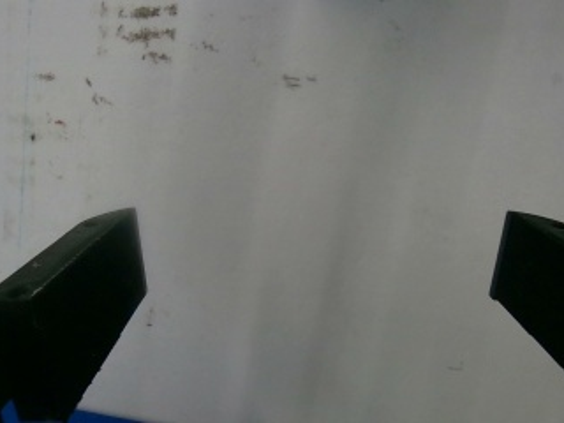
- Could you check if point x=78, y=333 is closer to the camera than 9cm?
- yes
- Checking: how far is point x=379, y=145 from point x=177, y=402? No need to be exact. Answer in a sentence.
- A straight line from point x=379, y=145 to point x=177, y=402 would be 17cm long.
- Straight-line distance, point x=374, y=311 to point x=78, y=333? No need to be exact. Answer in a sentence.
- The estimated distance from point x=78, y=333 to point x=374, y=311 is 15cm.
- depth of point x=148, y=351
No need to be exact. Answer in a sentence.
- Measured from the camera, point x=148, y=351 is 20cm away.
